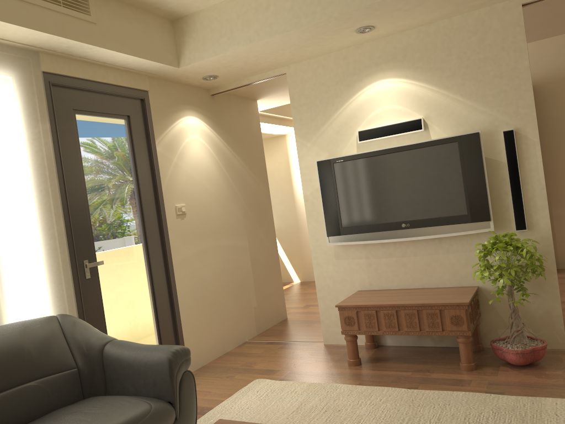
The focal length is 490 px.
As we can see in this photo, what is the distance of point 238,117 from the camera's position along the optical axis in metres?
5.38

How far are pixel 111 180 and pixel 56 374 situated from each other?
160cm

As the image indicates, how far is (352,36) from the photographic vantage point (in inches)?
155

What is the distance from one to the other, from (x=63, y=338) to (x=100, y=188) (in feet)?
4.17

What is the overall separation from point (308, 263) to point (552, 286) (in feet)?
16.0

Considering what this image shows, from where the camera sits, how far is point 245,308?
5099mm

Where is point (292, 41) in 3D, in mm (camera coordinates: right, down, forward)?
(80, -1338, 3834)

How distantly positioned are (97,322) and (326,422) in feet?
5.75

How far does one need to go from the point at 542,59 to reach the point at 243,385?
18.2 ft

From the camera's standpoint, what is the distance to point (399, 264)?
4.16m

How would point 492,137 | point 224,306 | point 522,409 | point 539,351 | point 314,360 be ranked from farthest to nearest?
1. point 224,306
2. point 314,360
3. point 492,137
4. point 539,351
5. point 522,409

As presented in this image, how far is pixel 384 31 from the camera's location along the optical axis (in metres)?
3.92

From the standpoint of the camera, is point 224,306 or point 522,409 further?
point 224,306

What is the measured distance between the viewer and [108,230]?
12.2 ft

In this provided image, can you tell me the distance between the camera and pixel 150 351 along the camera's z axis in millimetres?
2732

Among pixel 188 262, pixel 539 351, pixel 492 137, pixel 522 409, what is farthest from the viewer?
pixel 188 262

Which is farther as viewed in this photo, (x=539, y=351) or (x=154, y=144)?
(x=154, y=144)

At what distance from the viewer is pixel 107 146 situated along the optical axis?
3.82 meters

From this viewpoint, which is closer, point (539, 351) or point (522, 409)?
point (522, 409)

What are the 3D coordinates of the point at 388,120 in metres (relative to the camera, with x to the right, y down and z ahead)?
(0.89, -0.77, 4.10)

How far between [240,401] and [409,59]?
2947 mm

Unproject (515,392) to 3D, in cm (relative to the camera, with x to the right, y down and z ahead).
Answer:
(144, 111, 302)

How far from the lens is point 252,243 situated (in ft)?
17.5
